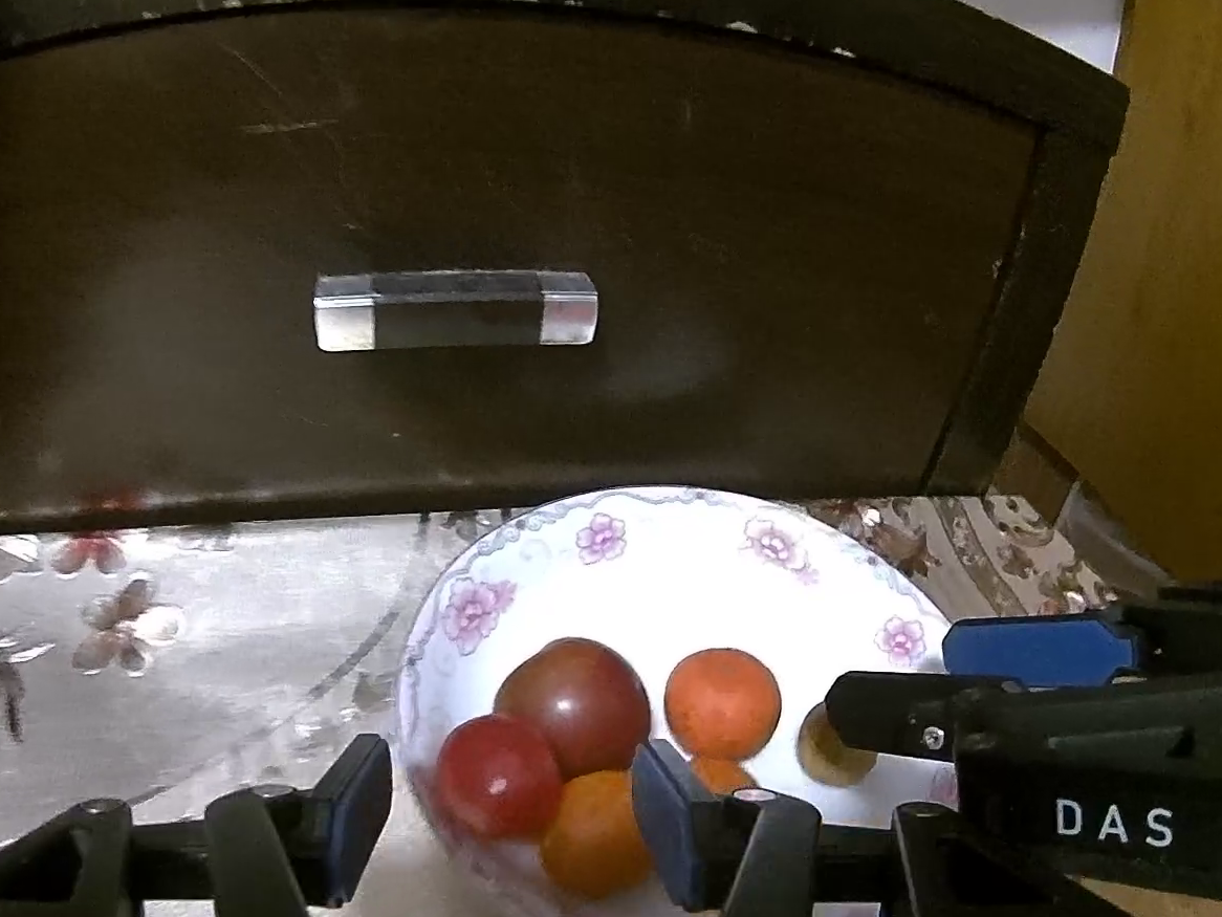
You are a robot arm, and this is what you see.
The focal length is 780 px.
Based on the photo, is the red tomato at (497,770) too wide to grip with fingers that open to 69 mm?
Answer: No.
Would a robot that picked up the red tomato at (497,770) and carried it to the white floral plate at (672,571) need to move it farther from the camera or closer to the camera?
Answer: farther
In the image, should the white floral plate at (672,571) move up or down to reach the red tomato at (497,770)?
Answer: down
